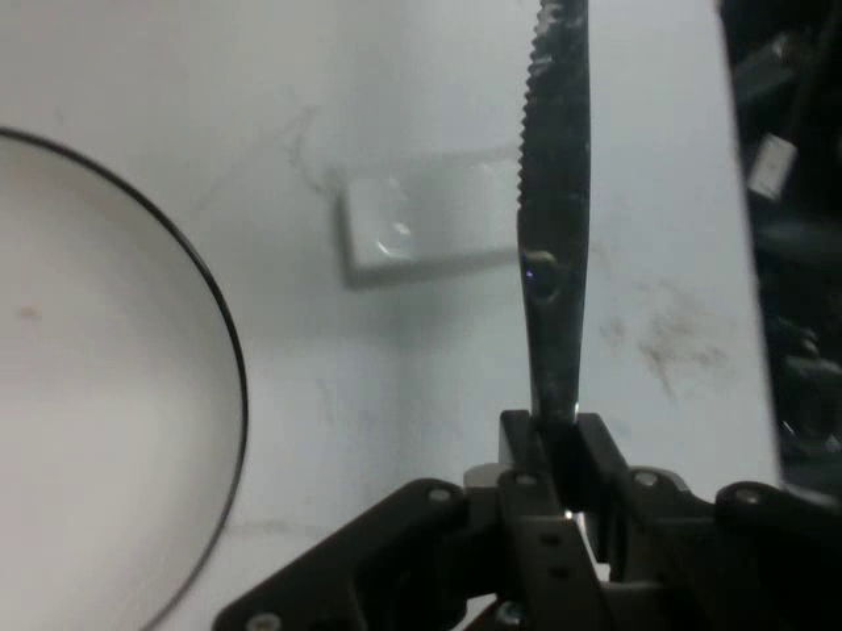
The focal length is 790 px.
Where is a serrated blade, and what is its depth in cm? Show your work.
Location: (554, 210)
Opposite edges: (519, 210), (589, 212)
Size in the image = √((589 - 519)² + (212 - 210)²) = 70 px
Actual size ≈ 1.4 cm
Distance from the camera = focal length × actual size / size in the image = 790 × 1.4 / 70 = 15.8 cm
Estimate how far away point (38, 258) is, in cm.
26.1
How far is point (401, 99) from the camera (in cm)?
27.4
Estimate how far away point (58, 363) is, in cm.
26.3
